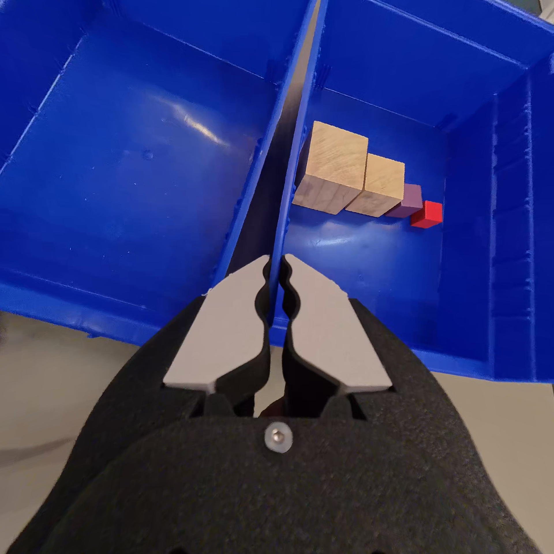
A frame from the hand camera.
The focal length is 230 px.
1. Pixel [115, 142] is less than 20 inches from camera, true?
yep
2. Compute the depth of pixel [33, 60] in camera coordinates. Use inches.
7.3 inches
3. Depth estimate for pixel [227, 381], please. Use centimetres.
6.5 centimetres
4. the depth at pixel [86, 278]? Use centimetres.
18.8 centimetres
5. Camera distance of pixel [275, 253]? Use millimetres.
123 millimetres
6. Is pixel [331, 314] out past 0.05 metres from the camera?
yep
